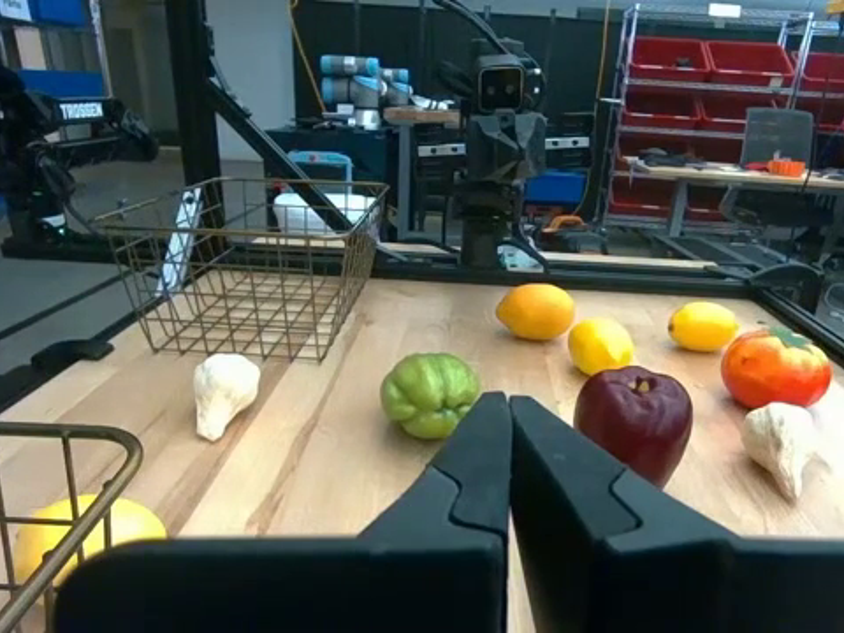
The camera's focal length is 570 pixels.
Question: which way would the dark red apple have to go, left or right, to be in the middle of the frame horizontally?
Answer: Left.

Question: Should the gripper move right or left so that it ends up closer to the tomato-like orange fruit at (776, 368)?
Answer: Right.

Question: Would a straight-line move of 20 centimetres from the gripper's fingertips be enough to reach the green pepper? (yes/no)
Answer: No.

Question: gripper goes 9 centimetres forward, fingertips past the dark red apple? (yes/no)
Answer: No.

